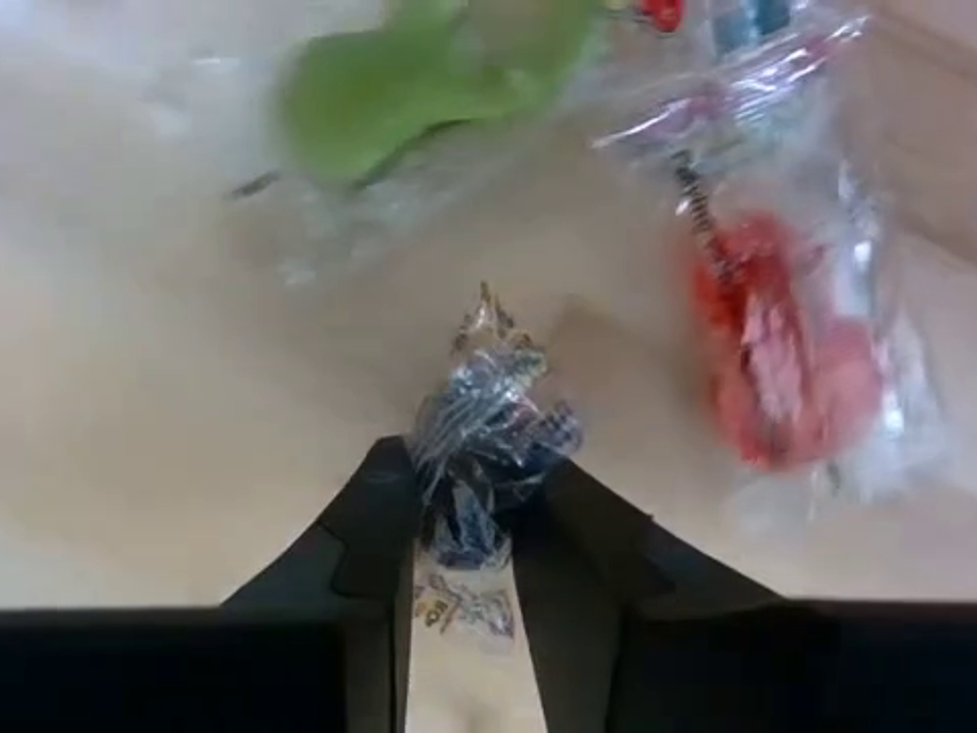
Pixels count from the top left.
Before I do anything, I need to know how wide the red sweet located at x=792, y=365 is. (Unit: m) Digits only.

0.024

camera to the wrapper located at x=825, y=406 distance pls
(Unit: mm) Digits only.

118

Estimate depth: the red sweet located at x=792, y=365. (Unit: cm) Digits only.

11.5

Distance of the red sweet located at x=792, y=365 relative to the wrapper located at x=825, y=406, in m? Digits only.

0.011

